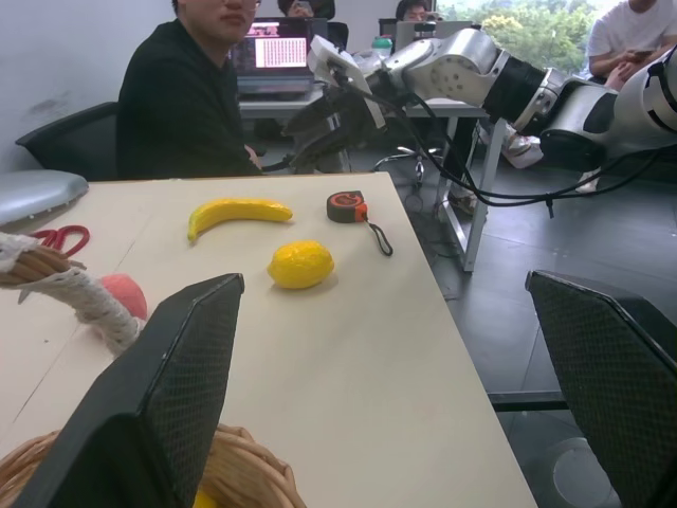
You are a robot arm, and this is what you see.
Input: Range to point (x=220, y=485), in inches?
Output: 9 in
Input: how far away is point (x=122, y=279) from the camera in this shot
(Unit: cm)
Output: 42 cm
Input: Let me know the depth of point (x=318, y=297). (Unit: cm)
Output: 46 cm
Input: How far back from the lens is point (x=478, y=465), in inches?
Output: 12 in
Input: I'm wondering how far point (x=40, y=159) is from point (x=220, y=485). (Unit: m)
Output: 1.03 m
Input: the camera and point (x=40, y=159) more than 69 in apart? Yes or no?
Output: no
